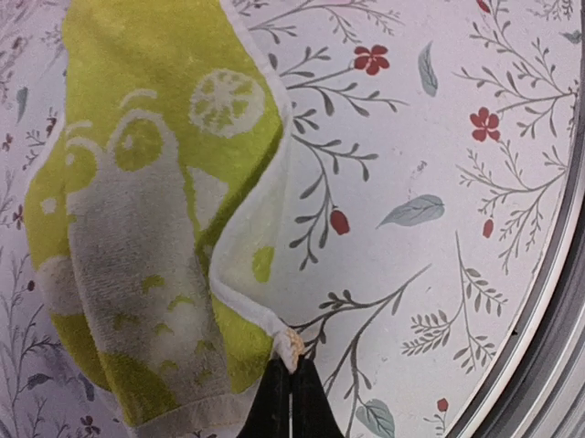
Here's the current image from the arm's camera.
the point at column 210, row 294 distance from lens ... 5 inches
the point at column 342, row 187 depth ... 5 inches
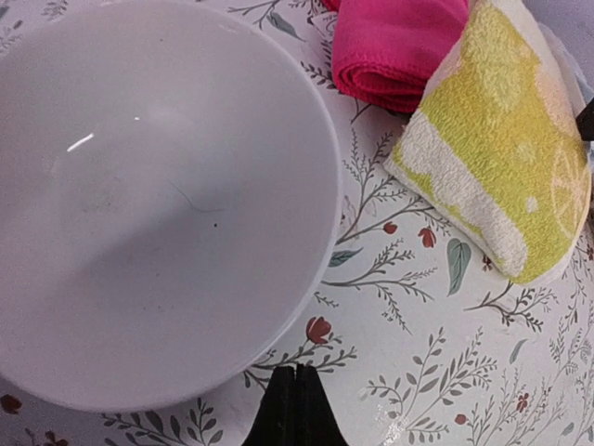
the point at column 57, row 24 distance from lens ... 3 inches
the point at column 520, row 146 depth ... 5 inches
